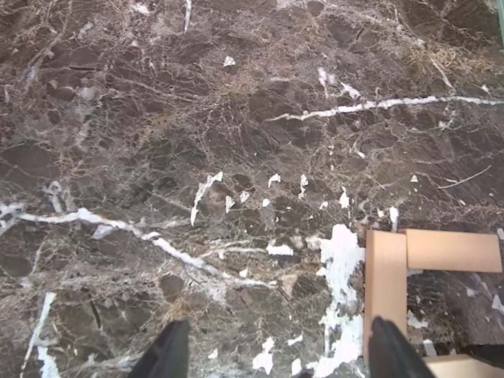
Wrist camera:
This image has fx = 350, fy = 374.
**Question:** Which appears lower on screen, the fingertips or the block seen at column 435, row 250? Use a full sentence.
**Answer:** The fingertips are lower in the picture.

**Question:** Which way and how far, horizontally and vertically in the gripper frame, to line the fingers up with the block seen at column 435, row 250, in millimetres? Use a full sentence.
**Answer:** To line the gripper up with the block seen at column 435, row 250 in its own frame, it should move 124 millimeters to the right and 110 millimeters down.

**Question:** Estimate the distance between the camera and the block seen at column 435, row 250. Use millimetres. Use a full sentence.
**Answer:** The block seen at column 435, row 250 lies at roughly 278 millimeters from the camera.

